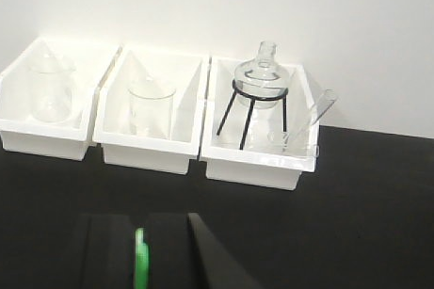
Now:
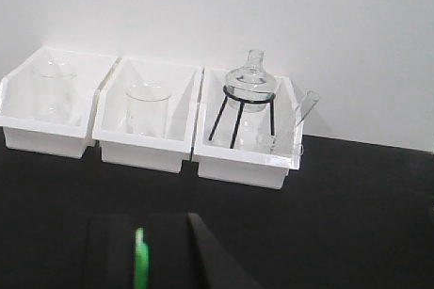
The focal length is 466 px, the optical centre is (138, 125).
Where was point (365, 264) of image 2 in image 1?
[386, 276]
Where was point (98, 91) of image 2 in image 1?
[98, 89]
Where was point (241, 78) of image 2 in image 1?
[251, 73]
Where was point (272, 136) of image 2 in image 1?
[285, 133]
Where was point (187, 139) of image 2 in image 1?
[194, 141]
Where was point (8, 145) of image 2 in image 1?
[5, 147]
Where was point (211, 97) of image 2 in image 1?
[219, 88]
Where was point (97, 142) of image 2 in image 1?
[98, 144]
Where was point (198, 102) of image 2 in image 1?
[205, 98]
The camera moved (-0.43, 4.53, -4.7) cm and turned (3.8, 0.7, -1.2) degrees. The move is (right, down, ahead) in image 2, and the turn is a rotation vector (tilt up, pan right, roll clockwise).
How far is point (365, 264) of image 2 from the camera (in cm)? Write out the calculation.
Match in image 1: (386, 276)
Lens distortion: small
Corrected for the turn = (386, 276) rotated by (-3.8, -0.7, 1.2) degrees = (381, 315)
Disparity in y = 315 − 264 = 51 px
Pixels from centre = 315 − 125 = 190 px
Depth = (focal length × move down − pixels from centre × move ahead) / disparity = (466 × 4.53 − 190 × (-4.7)) / 51 = (2110.98 − (-893)) / 51 = 3003.98 / 51 = 58.9 cm
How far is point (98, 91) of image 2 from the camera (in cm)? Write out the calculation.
Match in image 1: (98, 89)
Lens distortion: small
Corrected for the turn = (98, 89) rotated by (-3.8, -0.7, 1.2) degrees = (93, 119)
Disparity in y = 119 − 91 = 28 px
Pixels from centre = 119 − 125 = -6 px
Depth = (focal length × move down − pixels from centre × move ahead) / disparity = (466 × 4.53 − (-6) × (-4.7)) / 28 = (2110.98 − 28.2) / 28 = 2082.78 / 28 = 74.4 cm
